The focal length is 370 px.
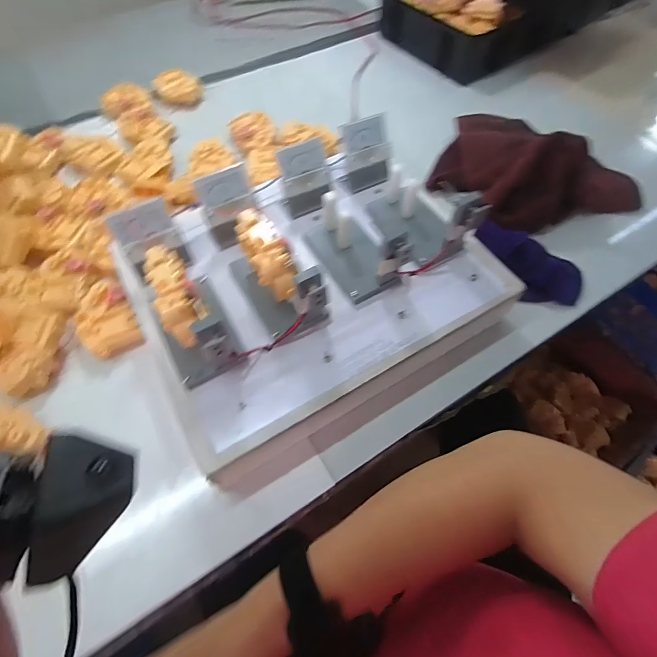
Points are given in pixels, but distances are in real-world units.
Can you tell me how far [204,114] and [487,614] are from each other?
2.822ft

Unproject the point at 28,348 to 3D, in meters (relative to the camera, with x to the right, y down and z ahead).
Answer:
(-0.342, 0.022, 0.420)

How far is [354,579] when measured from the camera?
9.44 inches

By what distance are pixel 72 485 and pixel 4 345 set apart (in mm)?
405

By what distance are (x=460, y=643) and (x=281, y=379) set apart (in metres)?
0.242

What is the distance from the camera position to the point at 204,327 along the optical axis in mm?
304

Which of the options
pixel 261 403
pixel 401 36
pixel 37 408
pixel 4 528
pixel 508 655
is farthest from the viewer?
pixel 401 36

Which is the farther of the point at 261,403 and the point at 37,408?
the point at 37,408

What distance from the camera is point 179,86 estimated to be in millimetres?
688

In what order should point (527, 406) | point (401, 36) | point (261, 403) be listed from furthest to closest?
point (527, 406), point (401, 36), point (261, 403)

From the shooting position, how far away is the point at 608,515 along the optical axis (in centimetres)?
21.6

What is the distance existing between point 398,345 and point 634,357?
3.404ft

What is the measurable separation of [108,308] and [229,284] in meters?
0.163

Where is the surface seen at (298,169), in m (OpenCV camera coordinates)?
(-0.036, -0.193, 0.447)

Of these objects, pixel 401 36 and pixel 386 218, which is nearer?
pixel 386 218

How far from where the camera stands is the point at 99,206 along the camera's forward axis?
531 millimetres

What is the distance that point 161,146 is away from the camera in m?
0.616

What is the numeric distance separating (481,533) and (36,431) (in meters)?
0.423

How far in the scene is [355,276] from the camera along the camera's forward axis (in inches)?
16.55

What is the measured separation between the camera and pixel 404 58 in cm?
79.7

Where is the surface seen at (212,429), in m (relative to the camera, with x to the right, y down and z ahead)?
(-0.106, 0.093, 0.338)

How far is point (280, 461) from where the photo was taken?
0.387 m

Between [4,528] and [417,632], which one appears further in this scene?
[417,632]
